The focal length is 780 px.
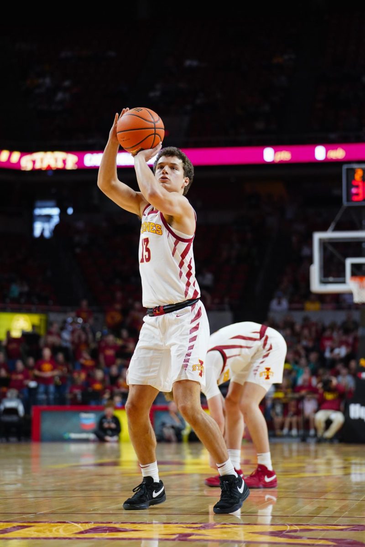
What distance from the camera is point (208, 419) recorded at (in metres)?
5.78

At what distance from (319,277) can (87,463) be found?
7.28m

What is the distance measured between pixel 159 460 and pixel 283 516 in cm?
599

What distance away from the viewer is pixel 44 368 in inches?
754

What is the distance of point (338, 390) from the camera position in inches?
683

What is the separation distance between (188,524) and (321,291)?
1203 cm

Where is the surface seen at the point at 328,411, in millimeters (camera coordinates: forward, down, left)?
(17234, 3032, -3212)

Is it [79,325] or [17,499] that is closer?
[17,499]

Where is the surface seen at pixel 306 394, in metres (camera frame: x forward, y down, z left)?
(17.84, 2.77, -2.82)

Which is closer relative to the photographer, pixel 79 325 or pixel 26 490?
pixel 26 490

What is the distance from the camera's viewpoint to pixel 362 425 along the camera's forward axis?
53.1ft

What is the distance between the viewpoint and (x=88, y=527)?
5.01m

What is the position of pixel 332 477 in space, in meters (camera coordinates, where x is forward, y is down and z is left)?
(8.55, 2.23, -1.63)

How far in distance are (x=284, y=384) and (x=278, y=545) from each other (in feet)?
46.0

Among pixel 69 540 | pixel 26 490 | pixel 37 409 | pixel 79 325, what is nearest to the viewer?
pixel 69 540

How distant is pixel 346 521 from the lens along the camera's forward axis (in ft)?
17.1

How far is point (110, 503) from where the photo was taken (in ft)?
20.5

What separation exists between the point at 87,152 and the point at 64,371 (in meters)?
8.45

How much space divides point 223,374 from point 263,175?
18.9 m

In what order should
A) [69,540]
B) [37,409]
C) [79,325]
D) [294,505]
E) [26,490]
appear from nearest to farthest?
[69,540]
[294,505]
[26,490]
[37,409]
[79,325]

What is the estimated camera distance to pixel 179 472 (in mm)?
9414

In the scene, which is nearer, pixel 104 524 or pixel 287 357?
pixel 104 524

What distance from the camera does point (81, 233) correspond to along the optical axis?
28.7 m
